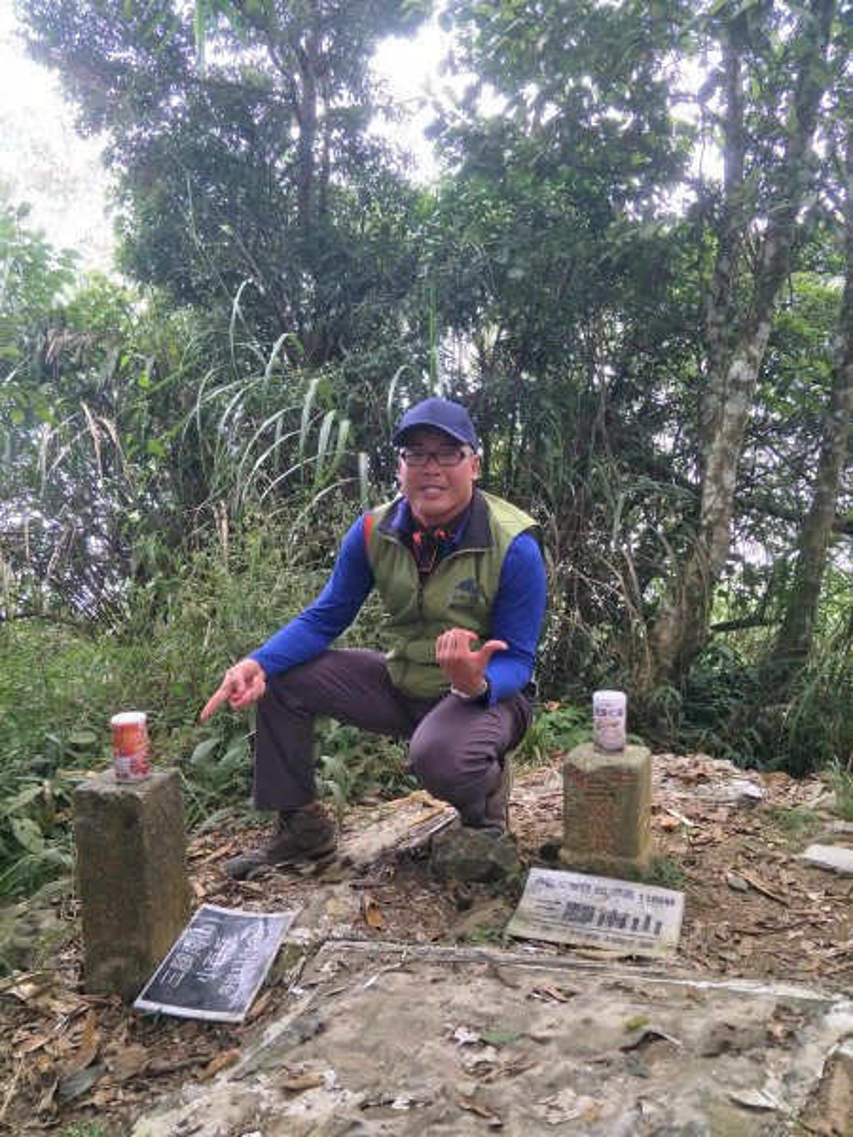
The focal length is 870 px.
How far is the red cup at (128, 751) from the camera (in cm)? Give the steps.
Edges: (128, 711), (133, 781)
Real size ≈ 17.6 cm
Size in the image = √((133 - 128)² + (781 - 711)²) = 70 px
Depth = focal length · real size / size in the image = 870 · 17.6 / 70 = 218.7 cm
